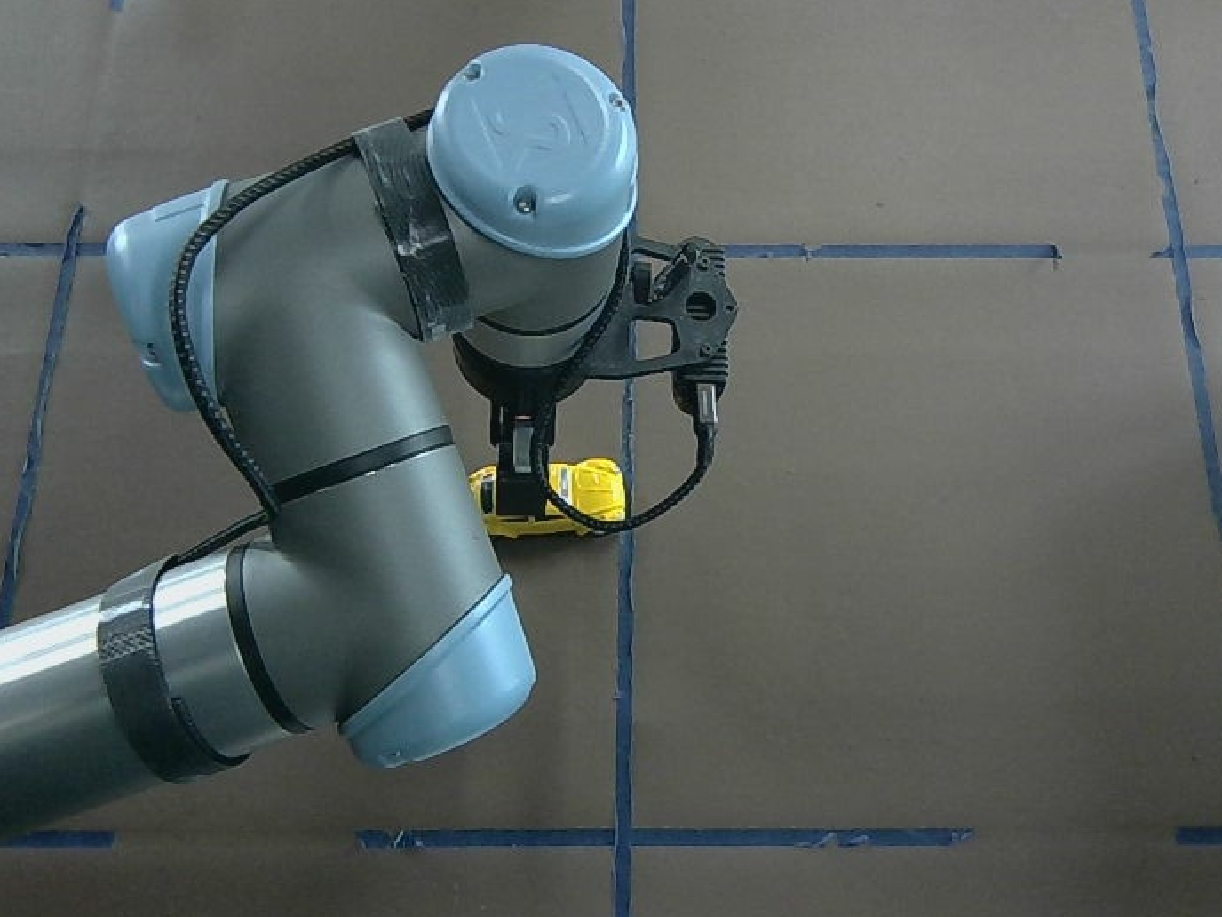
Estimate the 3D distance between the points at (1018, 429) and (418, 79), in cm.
51.3
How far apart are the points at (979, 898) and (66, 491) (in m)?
0.639
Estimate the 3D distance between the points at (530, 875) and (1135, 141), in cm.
67.6
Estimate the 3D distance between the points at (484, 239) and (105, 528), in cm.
49.7
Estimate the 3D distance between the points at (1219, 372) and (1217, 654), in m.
0.197
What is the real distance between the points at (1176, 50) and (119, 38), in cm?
82.1
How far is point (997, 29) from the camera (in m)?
0.974
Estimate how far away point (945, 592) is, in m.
0.814
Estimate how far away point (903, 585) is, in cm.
81.6
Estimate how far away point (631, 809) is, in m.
0.765
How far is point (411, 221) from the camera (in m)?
0.447
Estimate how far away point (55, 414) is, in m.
0.851
